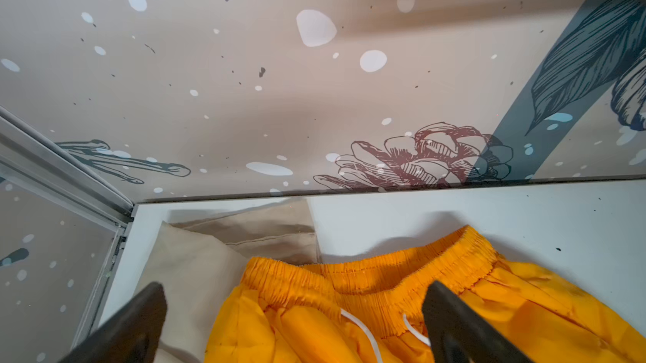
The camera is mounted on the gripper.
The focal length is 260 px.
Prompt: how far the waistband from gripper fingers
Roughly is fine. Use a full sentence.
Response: The distance separating the waistband from the fingertips is 10 inches.

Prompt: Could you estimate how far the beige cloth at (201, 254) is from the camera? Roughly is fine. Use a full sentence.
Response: Relative to the camera, the beige cloth at (201, 254) sits at a depth of 12 inches.

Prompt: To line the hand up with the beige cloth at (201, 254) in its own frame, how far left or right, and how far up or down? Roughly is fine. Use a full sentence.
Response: The alignment correction needed for the beige cloth at (201, 254) in the tool frame is 4 inches to the left and 6 inches down.

